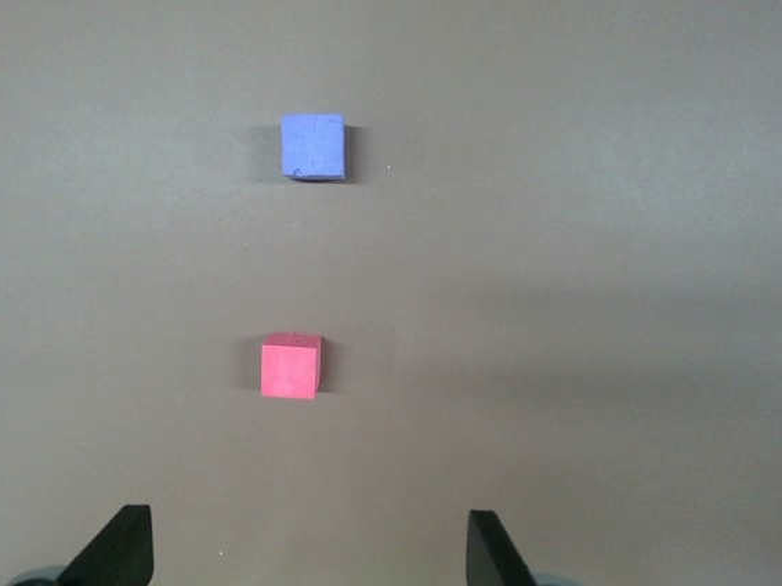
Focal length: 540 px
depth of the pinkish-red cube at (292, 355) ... 57.8 cm.
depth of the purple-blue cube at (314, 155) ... 53.4 cm.
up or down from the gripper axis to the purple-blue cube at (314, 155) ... Up.
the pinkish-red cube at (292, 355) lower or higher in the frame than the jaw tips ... Higher.
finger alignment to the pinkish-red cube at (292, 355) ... 4.6 cm to the left, then 0.6 cm up.
